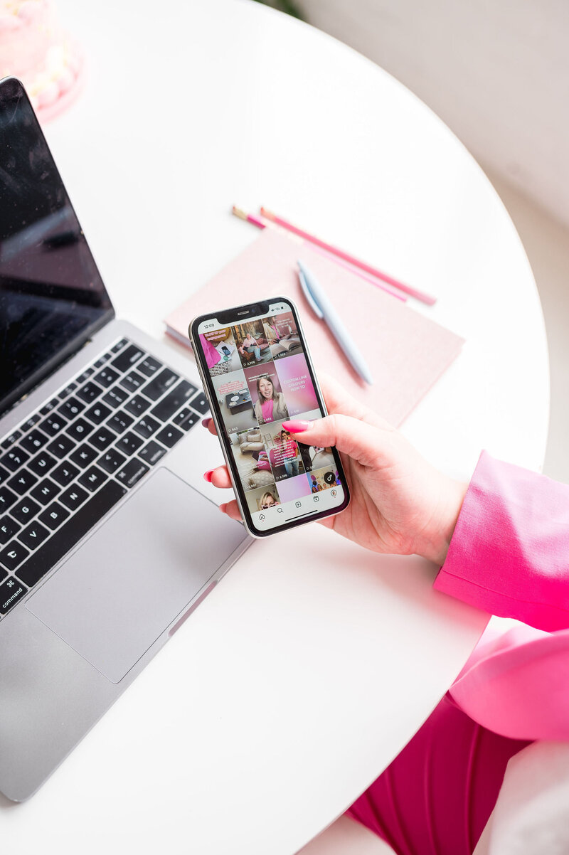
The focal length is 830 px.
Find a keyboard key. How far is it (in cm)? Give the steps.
Pixel: (70, 533)
Opposite edges: (22, 580), (119, 484)
Apparent size = sqrt((119 - 22)^2 + (580 - 484)^2) = 136 px
Physical size: about 8.9 cm
Depth = focal length * physical size / apparent size = 830 * 8.9 / 136 = 54.3 cm
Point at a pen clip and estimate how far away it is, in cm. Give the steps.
Pixel: (309, 292)
Opposite edges: (296, 262), (321, 318)
Apparent size = sqrt((321 - 296)^2 + (318 - 262)^2) = 61 px
Physical size: about 4.6 cm
Depth = focal length * physical size / apparent size = 830 * 4.6 / 61 = 62.6 cm
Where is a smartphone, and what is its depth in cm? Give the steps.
Pixel: (259, 410)
Opposite edges: (237, 307), (298, 524)
Apparent size = sqrt((298 - 237)^2 + (524 - 307)^2) = 225 px
Physical size: about 14.5 cm
Depth = focal length * physical size / apparent size = 830 * 14.5 / 225 = 53.5 cm
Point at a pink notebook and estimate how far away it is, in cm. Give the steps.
Pixel: (357, 305)
Opposite edges: (224, 269), (442, 372)
Apparent size = sqrt((442 - 224)^2 + (372 - 269)^2) = 241 px
Physical size: about 18.1 cm
Depth = focal length * physical size / apparent size = 830 * 18.1 / 241 = 62.3 cm
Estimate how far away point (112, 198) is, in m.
0.68
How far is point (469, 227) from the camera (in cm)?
67.6
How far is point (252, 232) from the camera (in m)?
0.67
